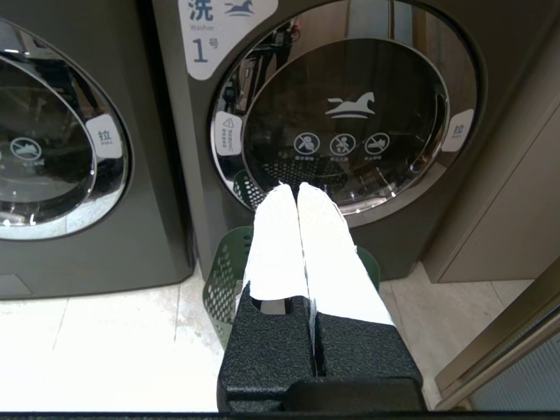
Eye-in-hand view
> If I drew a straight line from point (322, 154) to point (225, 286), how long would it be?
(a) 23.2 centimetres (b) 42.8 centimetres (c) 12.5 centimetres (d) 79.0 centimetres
(b)
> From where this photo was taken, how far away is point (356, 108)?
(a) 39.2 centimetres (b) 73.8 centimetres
(b)
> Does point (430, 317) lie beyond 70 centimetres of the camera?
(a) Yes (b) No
(a)
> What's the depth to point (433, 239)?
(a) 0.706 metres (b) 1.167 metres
(b)
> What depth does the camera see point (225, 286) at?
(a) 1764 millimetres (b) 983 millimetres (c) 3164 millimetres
(b)
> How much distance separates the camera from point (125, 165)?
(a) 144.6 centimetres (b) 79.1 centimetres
(b)
